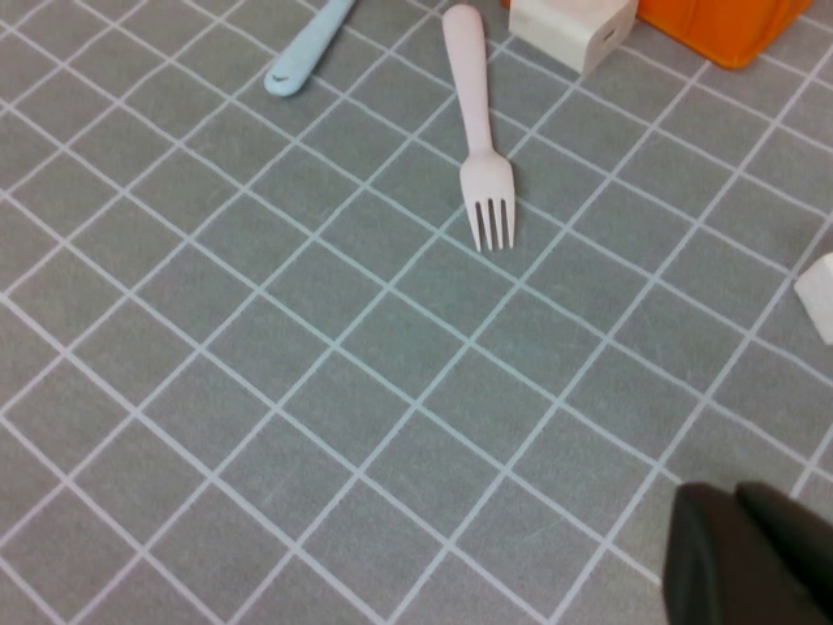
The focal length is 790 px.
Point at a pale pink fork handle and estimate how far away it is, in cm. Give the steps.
Position in the image: (464, 33)
Edge pixels: (454, 80), (486, 75)
Span in the image = √((486 − 454)² + (80 − 75)²) = 32 px
Physical span ≈ 1.8 cm
Depth = focal length × physical span / span in the image = 790 × 1.8 / 32 = 44.4 cm
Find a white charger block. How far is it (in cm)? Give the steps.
Position in the image: (577, 31)
Edge pixels: (518, 37), (625, 37)
Span in the image = 625 − 518 = 107 px
Physical span ≈ 5.8 cm
Depth = focal length × physical span / span in the image = 790 × 5.8 / 107 = 42.8 cm
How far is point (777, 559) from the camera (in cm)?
9.2
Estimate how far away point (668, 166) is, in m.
0.409
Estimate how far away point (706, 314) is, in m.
0.371
